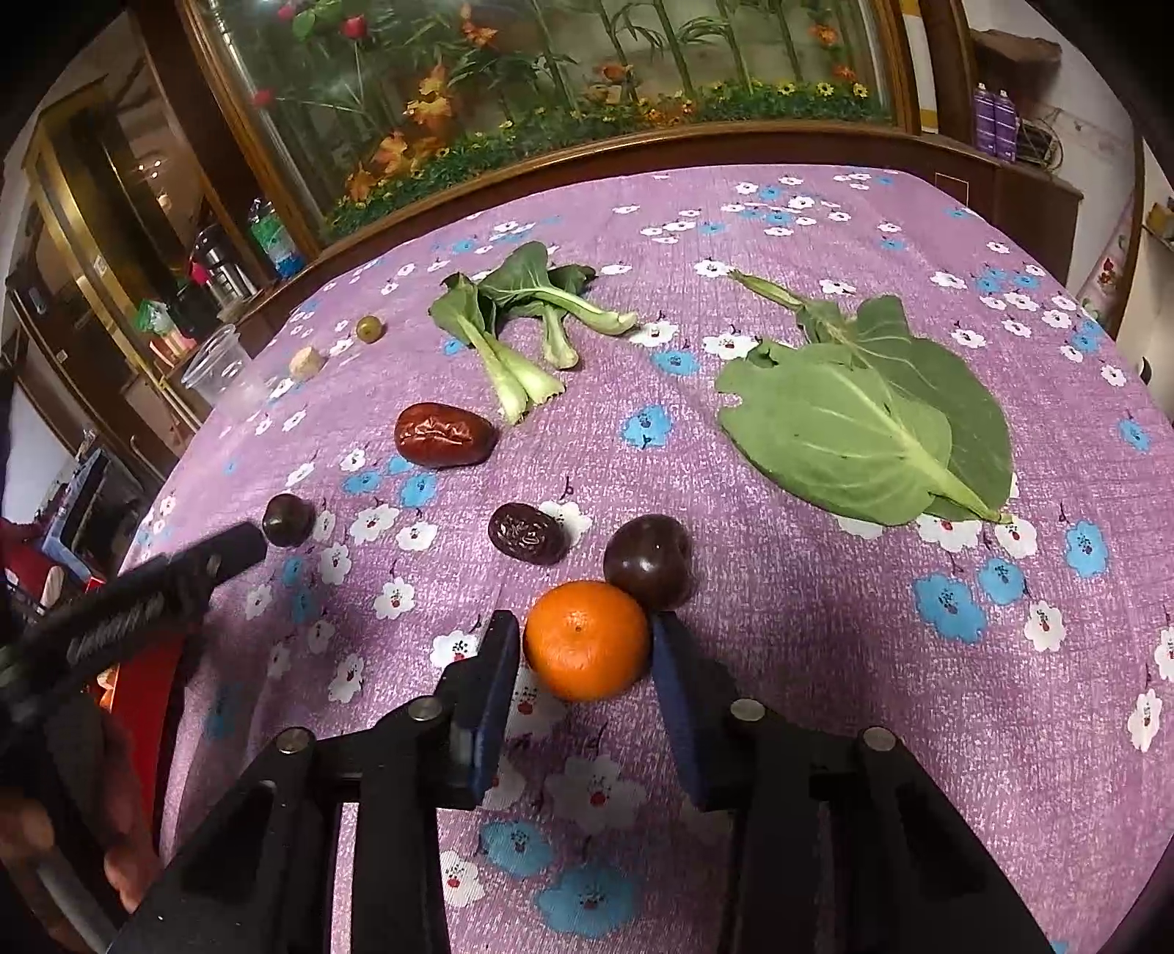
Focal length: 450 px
- To stretch a string straight from the camera to one object, which needs the longer string, the small orange at column 585, row 641 or the wrinkled dark date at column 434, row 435?
- the wrinkled dark date
- Counting pixel rows from the top of the image, which of the small orange at column 585, row 641 or the wrinkled dark date has the higher row index?
- the small orange
- With fake shallow focus locked on the nearest part of the scene, which of the wrinkled dark date or the small orange at column 585, row 641 would look softer?
- the wrinkled dark date
